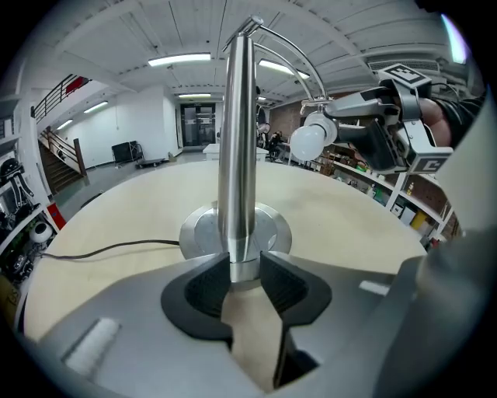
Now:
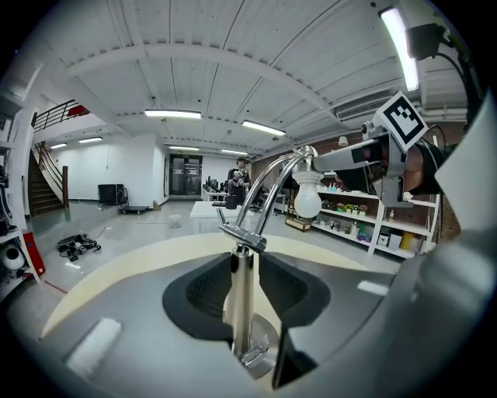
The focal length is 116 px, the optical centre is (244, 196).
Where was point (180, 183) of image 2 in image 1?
[193, 134]
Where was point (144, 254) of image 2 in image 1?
[154, 173]
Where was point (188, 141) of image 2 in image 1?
[198, 88]
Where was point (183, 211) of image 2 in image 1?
[198, 161]
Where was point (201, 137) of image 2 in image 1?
[212, 81]
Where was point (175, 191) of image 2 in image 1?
[188, 142]
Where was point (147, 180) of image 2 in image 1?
[160, 133]
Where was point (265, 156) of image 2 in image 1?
[285, 103]
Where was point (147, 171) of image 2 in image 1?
[158, 124]
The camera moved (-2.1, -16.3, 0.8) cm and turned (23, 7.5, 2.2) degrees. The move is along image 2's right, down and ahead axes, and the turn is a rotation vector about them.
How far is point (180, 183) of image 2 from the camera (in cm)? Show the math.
In image 1: (193, 134)
Lens distortion: too large to triangulate
Depth ≈ 502.0 cm
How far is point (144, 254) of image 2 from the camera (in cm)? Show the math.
In image 1: (154, 173)
Lens distortion: too large to triangulate
Depth ≈ 37.0 cm
